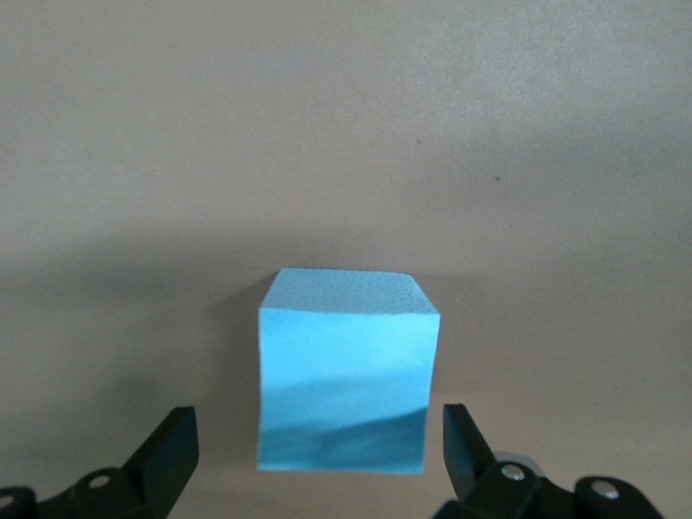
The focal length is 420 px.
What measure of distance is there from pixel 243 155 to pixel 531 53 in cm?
13.1

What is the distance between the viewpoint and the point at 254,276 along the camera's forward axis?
0.194 m

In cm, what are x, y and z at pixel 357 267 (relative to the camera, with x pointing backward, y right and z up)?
(-19.4, 0.4, -0.3)

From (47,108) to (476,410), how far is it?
0.791 ft

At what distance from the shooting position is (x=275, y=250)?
0.192m

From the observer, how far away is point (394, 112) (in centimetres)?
18.1

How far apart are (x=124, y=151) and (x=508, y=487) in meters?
0.188

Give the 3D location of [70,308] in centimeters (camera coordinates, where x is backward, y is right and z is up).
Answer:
(-19.4, -13.0, -2.2)

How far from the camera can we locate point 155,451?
4.67 inches

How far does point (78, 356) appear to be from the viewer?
199 millimetres

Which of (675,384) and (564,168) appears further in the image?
(675,384)

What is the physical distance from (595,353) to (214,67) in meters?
0.222

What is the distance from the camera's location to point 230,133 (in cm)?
18.1

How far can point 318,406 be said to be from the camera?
0.139m

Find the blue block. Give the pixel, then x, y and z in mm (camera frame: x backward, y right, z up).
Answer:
(346, 373), at (-138, -1, -37)

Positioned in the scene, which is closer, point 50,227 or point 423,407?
point 423,407

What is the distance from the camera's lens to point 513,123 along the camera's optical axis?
183 millimetres

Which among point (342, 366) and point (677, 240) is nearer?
point (342, 366)
